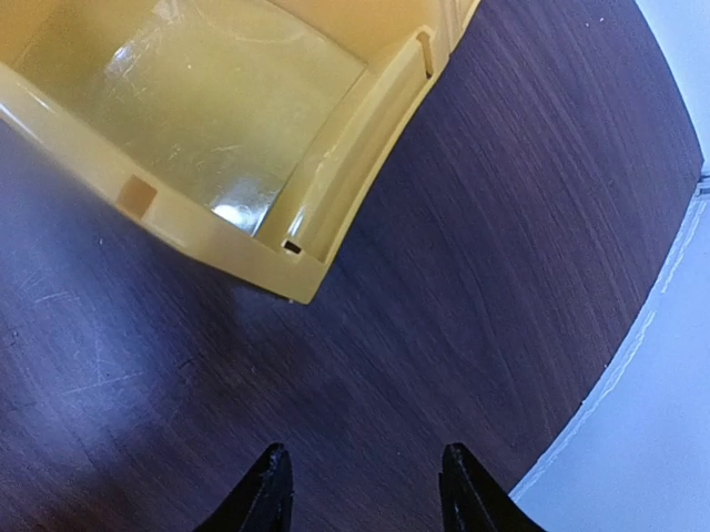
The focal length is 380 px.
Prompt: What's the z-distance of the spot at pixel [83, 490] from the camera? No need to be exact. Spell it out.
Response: twelve centimetres

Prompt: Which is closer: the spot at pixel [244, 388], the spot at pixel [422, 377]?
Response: the spot at pixel [244, 388]

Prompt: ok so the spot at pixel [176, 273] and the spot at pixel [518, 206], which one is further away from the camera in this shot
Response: the spot at pixel [518, 206]

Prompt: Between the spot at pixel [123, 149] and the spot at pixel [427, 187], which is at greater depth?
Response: the spot at pixel [427, 187]

